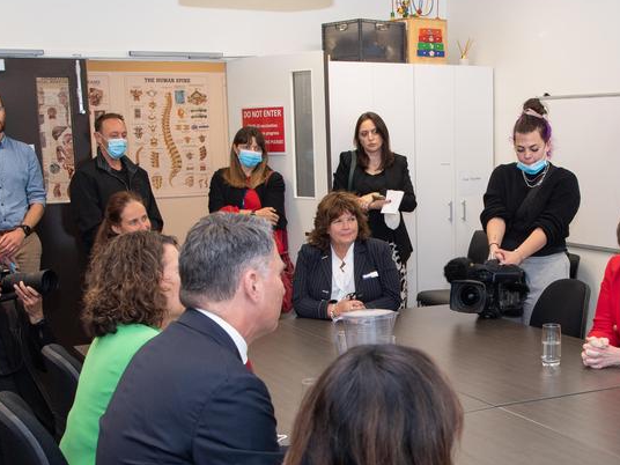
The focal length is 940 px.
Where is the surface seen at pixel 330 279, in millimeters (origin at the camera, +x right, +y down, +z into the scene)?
(97, 214, 4317)

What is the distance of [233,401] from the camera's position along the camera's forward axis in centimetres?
189

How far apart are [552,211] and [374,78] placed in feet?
7.08

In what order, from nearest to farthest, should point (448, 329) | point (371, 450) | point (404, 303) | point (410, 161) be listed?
point (371, 450) → point (448, 329) → point (404, 303) → point (410, 161)

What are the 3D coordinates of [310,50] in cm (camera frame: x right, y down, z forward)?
(2, -138, 727)

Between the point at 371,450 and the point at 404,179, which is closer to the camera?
the point at 371,450

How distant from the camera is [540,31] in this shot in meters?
6.42

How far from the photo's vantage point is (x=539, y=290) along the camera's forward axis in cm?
482

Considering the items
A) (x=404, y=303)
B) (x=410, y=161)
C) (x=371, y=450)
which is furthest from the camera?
(x=410, y=161)

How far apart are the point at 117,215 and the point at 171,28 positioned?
2.61 metres

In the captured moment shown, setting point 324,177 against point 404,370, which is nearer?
point 404,370

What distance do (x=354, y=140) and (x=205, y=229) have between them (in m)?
4.19

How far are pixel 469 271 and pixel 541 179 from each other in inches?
35.9

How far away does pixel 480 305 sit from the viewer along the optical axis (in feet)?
13.3

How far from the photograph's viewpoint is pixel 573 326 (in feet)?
13.4

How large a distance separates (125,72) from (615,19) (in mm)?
3536

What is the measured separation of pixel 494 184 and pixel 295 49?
2.64 meters

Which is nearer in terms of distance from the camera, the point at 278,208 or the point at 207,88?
the point at 278,208

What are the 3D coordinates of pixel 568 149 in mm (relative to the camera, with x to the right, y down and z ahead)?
(1743, -563, 6210)

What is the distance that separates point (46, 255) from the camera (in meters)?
6.56

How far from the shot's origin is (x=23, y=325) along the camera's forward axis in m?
4.04

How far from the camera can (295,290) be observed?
439cm

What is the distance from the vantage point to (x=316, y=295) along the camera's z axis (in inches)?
171
